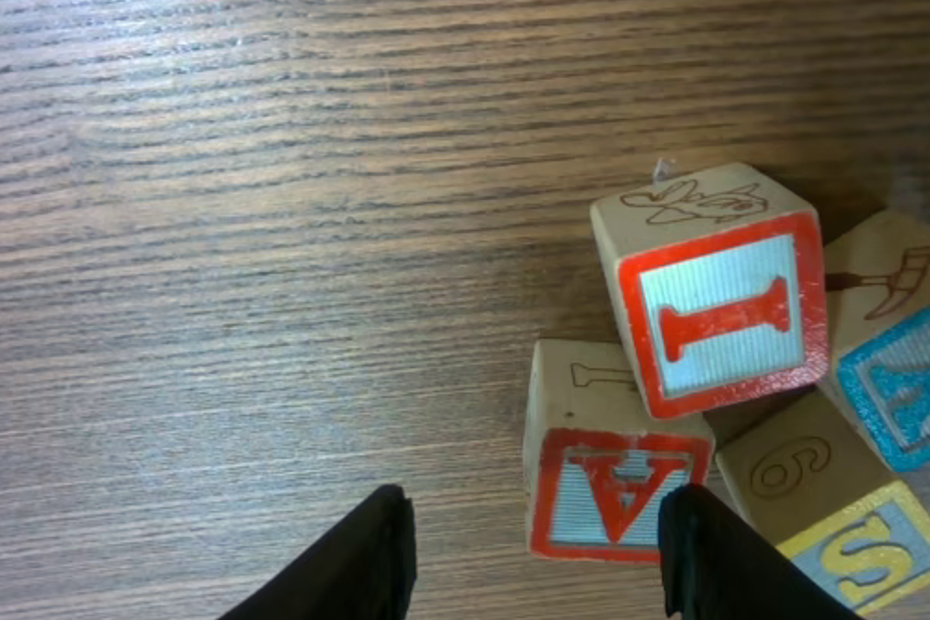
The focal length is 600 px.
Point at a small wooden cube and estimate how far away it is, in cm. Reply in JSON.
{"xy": [707, 237], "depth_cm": 8.5}
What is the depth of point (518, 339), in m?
0.12
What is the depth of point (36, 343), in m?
0.12
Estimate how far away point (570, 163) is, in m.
0.11
